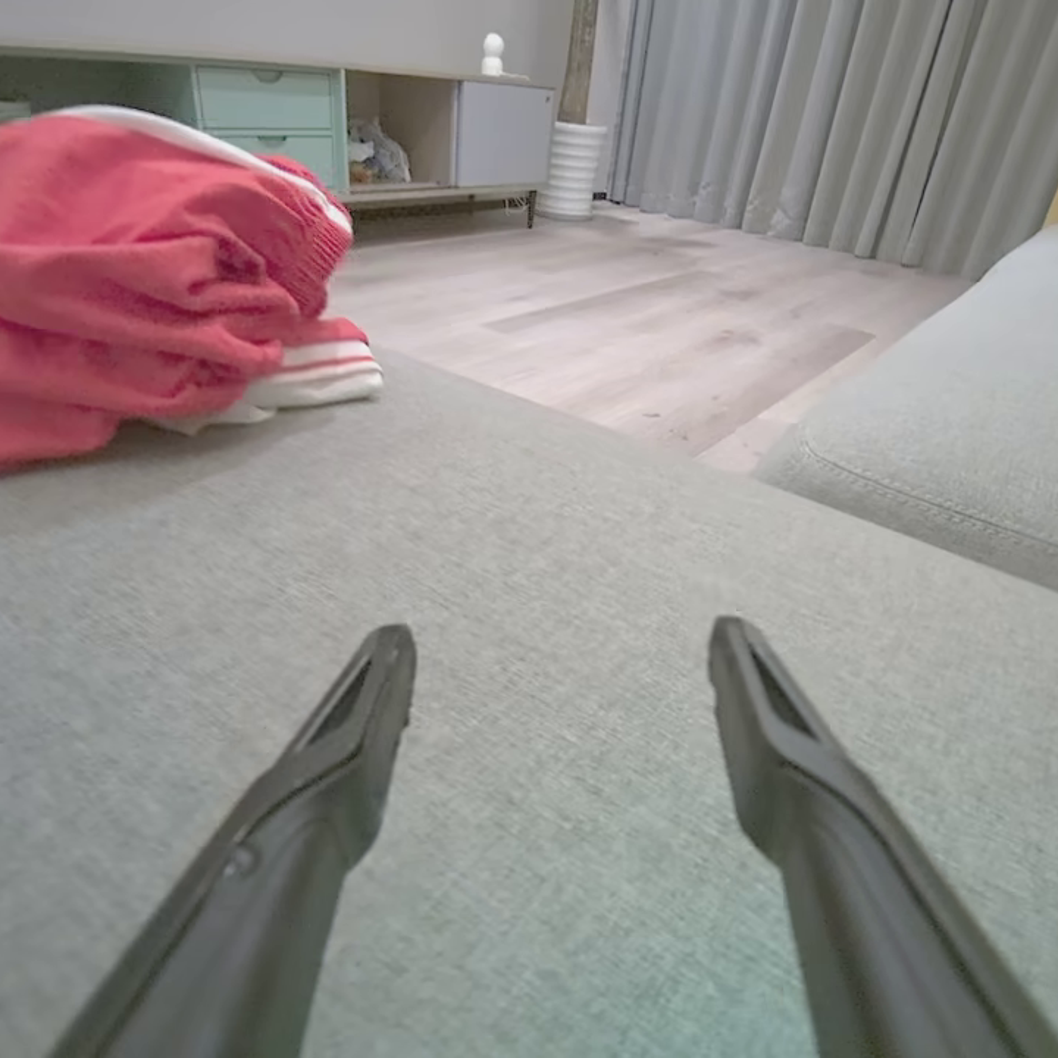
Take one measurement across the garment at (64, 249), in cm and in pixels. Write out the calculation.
True size ≈ 12.0 cm
Opposite edges: (38, 117), (104, 443)
Apparent size = √((104 − 38)² + (443 − 117)²) = 333 px
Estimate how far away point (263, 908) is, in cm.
7.0
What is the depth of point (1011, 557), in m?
0.420
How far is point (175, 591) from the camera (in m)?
0.216
